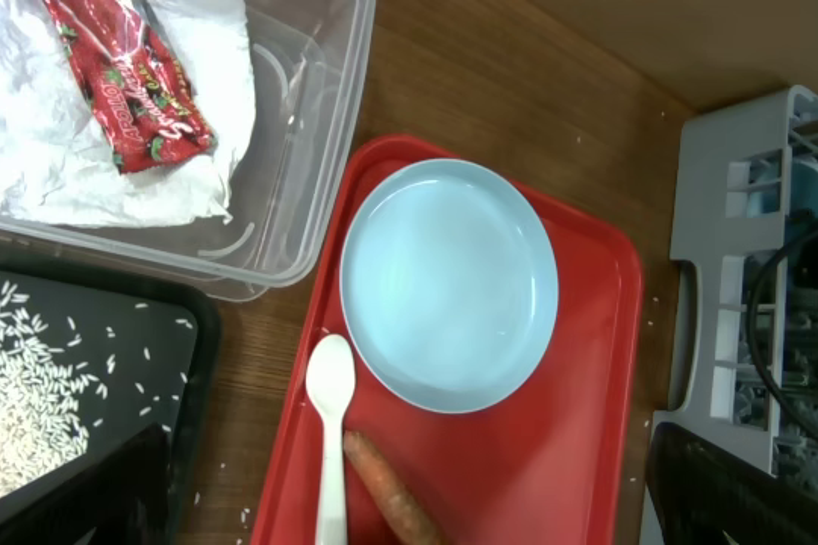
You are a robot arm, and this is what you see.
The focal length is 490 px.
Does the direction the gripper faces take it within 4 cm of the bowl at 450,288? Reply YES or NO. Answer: NO
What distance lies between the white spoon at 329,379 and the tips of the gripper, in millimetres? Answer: 236 mm
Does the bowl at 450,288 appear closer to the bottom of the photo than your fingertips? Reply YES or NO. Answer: NO
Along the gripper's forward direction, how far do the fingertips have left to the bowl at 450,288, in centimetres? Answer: 26.3 cm
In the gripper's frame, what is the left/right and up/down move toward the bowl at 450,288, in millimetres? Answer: right: 29 mm, down: 103 mm
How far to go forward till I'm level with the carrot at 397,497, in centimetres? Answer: 15.4 cm
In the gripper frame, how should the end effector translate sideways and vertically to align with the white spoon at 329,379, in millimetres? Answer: left: 54 mm, down: 131 mm
